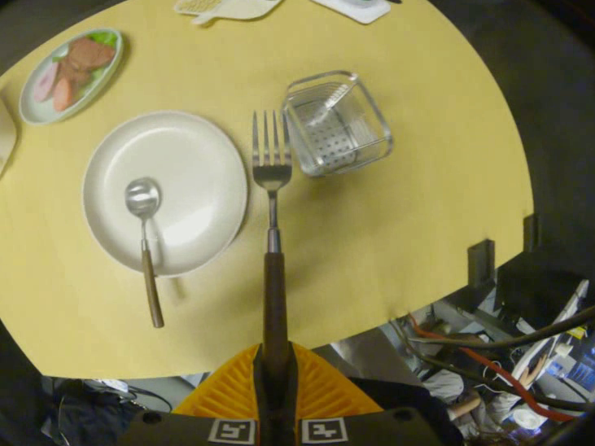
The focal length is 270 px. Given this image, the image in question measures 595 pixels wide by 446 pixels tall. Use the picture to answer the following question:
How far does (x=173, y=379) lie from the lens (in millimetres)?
630

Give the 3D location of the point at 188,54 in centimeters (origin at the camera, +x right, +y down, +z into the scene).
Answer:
(-14.3, -27.3, 27.6)

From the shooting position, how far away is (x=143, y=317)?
30.8 cm

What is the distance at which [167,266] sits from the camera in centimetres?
28.9

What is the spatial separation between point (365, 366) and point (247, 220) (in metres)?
0.48

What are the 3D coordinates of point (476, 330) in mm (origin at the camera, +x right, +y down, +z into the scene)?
(1115, 709, 1231)

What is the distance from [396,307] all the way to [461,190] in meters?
0.22

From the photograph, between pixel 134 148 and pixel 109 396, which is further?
pixel 109 396

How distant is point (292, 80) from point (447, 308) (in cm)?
140.8

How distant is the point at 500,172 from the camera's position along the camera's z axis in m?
0.36

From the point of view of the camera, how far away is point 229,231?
11.26 inches

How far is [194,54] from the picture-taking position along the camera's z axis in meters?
0.28

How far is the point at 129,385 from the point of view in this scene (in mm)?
612

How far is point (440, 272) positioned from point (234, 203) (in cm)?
31.5

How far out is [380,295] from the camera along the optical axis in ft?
1.14

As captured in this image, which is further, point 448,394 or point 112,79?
point 448,394

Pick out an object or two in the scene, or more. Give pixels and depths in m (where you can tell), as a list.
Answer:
- plate (192, 151): 0.289 m
- spoon (143, 198): 0.283 m
- pale green dish (72, 75)
- table (371, 249): 0.338 m
- fork (271, 168)
- holder (337, 124): 0.306 m

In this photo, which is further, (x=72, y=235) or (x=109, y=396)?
(x=109, y=396)
